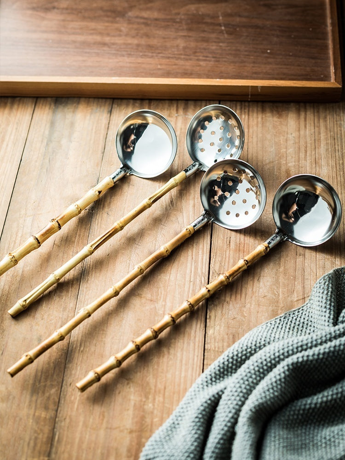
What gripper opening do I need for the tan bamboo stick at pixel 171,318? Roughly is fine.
1 centimetre
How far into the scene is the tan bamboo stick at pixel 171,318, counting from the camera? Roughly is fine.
69 centimetres
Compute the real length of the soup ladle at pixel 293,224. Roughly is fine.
32 centimetres
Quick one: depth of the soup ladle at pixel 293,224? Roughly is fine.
74 centimetres
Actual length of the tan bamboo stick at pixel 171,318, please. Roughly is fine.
22 centimetres
